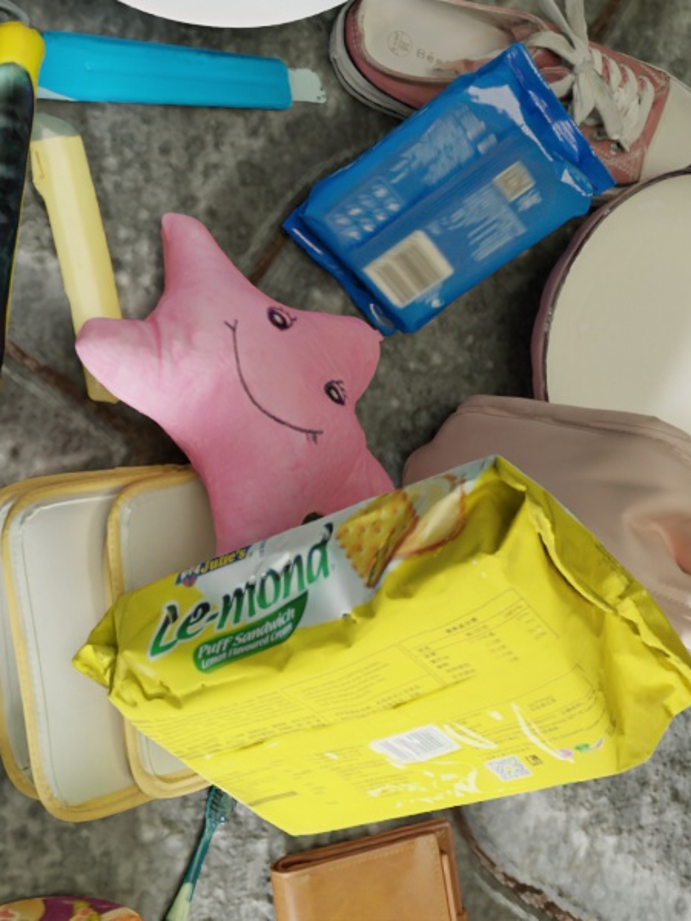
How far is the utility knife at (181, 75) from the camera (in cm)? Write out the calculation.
Opposite edges: (38, 69), (325, 93)
Physical span parallel to the image plane ≈ 15.0 cm
Apparent span = √((325 - 38)² + (93 - 69)²) = 288 px
Focal length ≈ 1410 px
Depth = focal length × physical span / apparent span = 1410 × 15.0 / 288 = 73.4 cm
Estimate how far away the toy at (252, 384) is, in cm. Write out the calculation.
Opposite edges: (163, 215), (368, 499)
Physical span parallel to the image plane ≈ 17.7 cm
Apparent span = √((368 - 163)² + (499 - 215)²) = 350 px
Depth = focal length × physical span / apparent span = 1410 × 17.7 / 350 = 71.3 cm
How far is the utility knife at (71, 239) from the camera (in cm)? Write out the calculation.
Opposite edges: (45, 115), (117, 401)
Physical span parallel to the image plane ≈ 15.0 cm
Apparent span = √((117 - 45)² + (401 - 115)²) = 295 px
Depth = focal length × physical span / apparent span = 1410 × 15.0 / 295 = 71.7 cm
